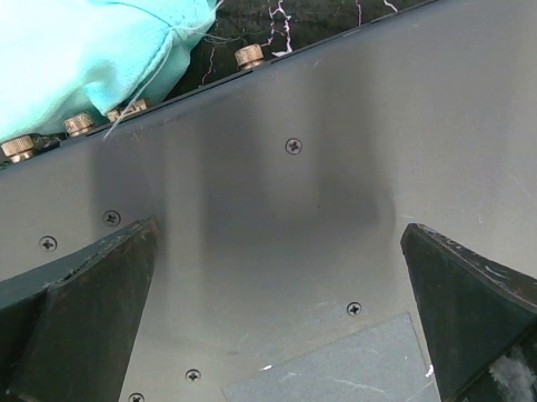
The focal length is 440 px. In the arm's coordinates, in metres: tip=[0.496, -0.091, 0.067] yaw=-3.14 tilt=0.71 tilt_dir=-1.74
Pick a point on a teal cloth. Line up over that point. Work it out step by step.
Teal cloth: pixel (63, 7)
Spot straight below the gripper: (277, 225)
Error right in the picture ≈ -0.074 m
Error up in the picture ≈ 0.076 m
Picture right, in the arm's axes = (cos(yaw), sin(yaw)) = (cos(-3.14), sin(-3.14)) = (-1.000, -0.002)
Picture up, in the arm's axes = (-sin(yaw), cos(yaw)) = (0.002, -1.000)
Move = error right × picture right + error up × picture up = -0.074 × (-1.000, -0.002) + 0.076 × (0.002, -1.000) = (0.074, -0.076) m
Target = tip + move = (0.496, -0.091) + (0.074, -0.076) = (0.570, -0.167) m
Length of the move = √(0.074² + (-0.076)²) = 0.106 m
Lined up before the move (within 0.02 m)? 0.106 ≥ 0.02, so no
